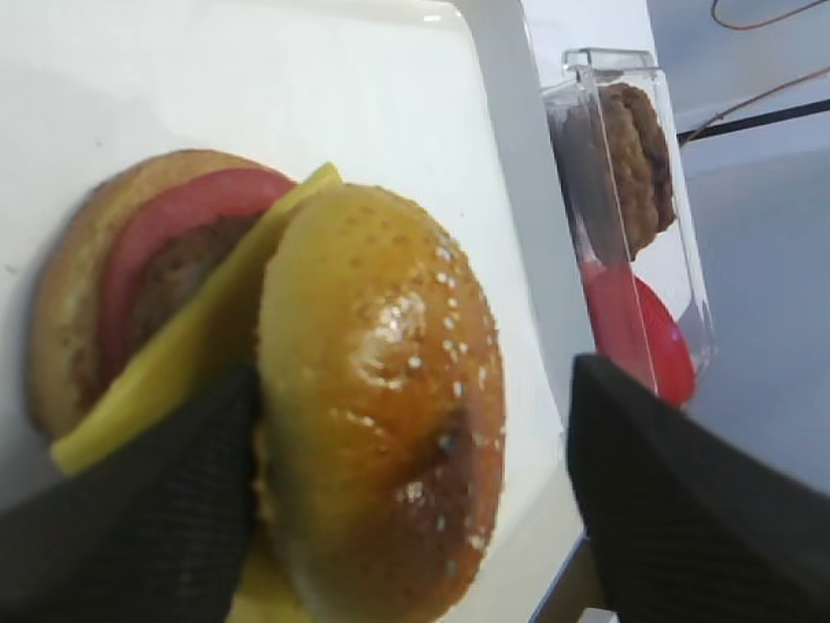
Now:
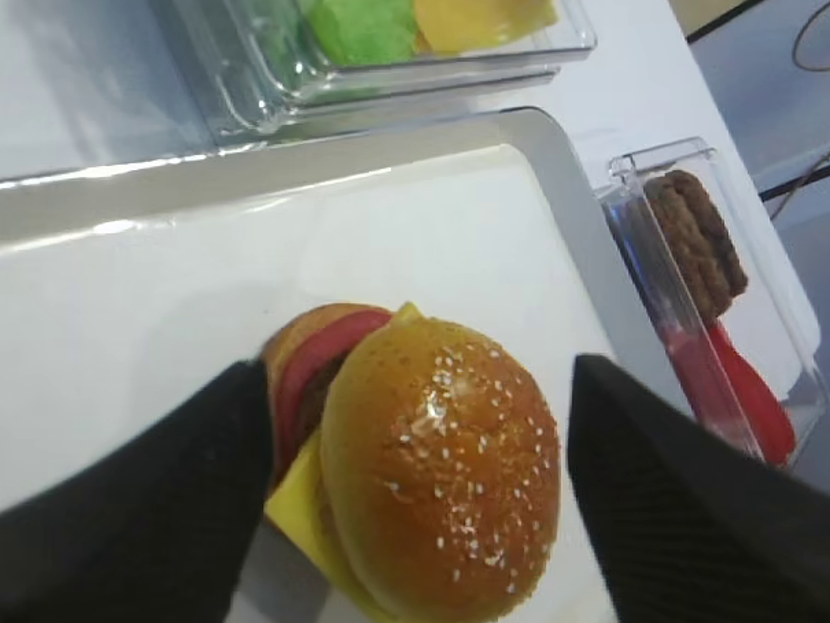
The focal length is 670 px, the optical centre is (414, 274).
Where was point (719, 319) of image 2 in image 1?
[638, 253]
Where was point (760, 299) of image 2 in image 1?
[673, 240]
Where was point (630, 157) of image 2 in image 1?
[587, 52]
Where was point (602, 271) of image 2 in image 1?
[532, 180]
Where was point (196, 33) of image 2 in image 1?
out of view
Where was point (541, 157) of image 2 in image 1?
[487, 30]
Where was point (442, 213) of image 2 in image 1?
[365, 68]
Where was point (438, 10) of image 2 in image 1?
out of view
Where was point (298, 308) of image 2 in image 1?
[153, 149]
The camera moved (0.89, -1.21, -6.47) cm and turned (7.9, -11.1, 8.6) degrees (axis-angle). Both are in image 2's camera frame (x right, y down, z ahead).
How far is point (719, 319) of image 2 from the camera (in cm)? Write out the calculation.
In image 1: (638, 253)
Lens distortion: small
With the camera's turn undone = (638, 253) rotated by (-7.9, 11.1, -8.6) degrees = (795, 301)
Parallax in x = 795 - 719 = 76 px
Pixels from centre = 795 - 414 = 381 px
Depth = (focal length * move right - pixels from centre * move ahead) / parallax = (670 * 0.89 - 381 * (-6.47)) / 76 = (596.3 - (-2465.07)) / 76 = 3061.37 / 76 = 40.3 cm
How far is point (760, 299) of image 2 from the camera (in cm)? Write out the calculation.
In image 1: (673, 240)
Lens distortion: small
With the camera's turn undone = (673, 240) rotated by (-7.9, 11.1, -8.6) degrees = (834, 281)
Parallax in x = 834 - 760 = 74 px
Pixels from centre = 834 - 414 = 420 px
Depth = (focal length * move right - pixels from centre * move ahead) / parallax = (670 * 0.89 - 420 * (-6.47)) / 74 = (596.3 - (-2717.4)) / 74 = 3313.7 / 74 = 44.8 cm
